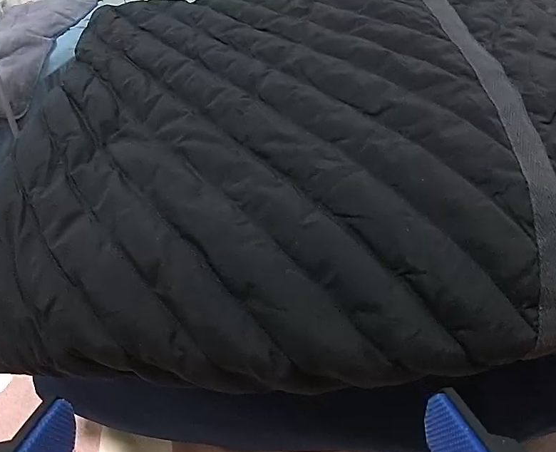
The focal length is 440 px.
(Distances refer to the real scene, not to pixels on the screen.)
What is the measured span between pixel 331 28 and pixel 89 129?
5.72 inches

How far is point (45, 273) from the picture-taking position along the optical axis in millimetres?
165

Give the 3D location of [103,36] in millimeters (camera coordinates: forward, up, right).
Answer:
(266, 135, -118)

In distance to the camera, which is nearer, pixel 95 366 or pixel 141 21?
pixel 95 366

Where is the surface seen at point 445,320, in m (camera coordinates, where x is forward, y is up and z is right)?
(0.150, -0.034, 0.062)

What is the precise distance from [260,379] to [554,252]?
0.13 meters

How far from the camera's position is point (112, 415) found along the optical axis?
9.48 inches

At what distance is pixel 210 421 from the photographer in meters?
0.22

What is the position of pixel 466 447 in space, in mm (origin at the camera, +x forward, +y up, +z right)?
(83, -49, 44)

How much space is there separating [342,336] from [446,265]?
47 millimetres

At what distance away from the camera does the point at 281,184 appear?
0.566 ft

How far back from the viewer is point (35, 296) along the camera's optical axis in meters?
0.16

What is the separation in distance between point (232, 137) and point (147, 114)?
56mm

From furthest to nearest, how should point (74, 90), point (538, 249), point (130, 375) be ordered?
point (74, 90)
point (130, 375)
point (538, 249)

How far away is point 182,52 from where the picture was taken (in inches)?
9.49

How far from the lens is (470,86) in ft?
0.60

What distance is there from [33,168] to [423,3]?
23.9 cm

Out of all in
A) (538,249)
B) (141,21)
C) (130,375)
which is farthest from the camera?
(141,21)

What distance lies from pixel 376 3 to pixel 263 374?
0.708ft

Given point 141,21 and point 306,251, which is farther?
point 141,21

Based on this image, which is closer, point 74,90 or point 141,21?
point 74,90

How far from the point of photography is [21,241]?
0.17 meters

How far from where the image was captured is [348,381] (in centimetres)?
15.9
